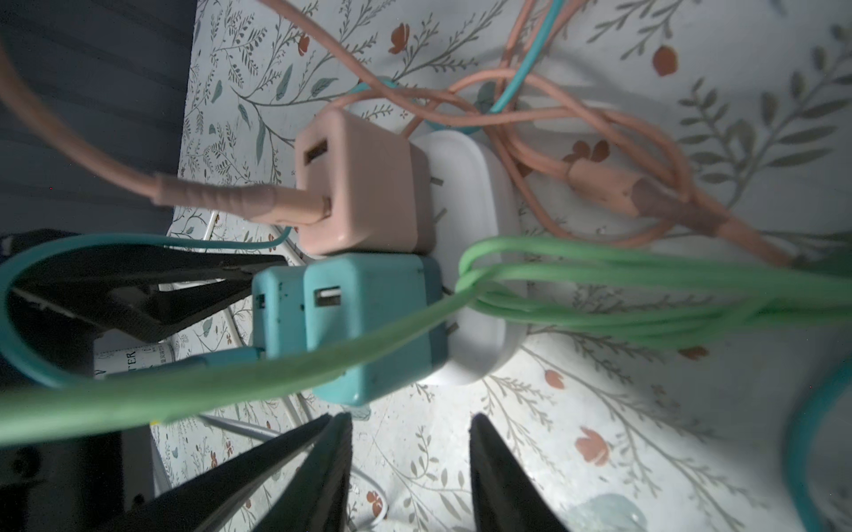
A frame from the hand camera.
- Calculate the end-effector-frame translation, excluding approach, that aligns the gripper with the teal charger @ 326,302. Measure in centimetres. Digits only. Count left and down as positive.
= [2.4, -3.7]
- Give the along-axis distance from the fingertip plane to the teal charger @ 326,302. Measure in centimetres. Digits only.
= 1.3
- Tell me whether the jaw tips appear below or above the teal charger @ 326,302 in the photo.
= below
